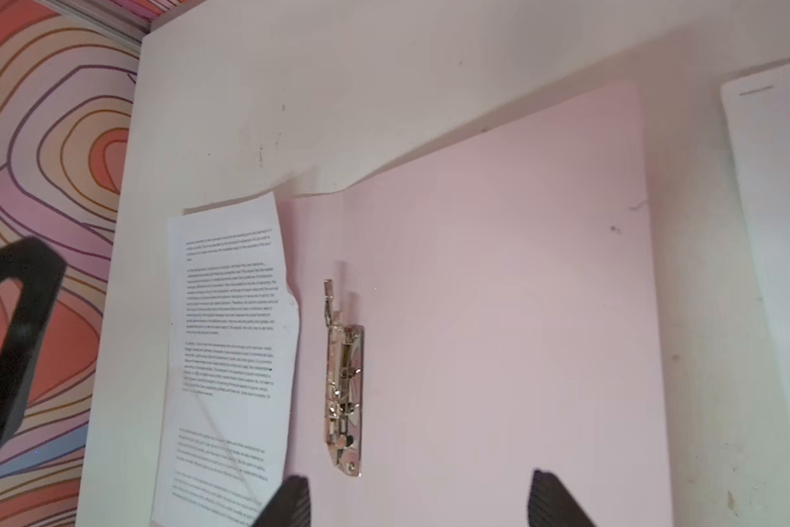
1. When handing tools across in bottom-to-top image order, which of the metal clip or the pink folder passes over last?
The pink folder
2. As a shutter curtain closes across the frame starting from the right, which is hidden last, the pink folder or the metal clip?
The metal clip
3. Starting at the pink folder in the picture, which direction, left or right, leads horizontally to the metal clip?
Left
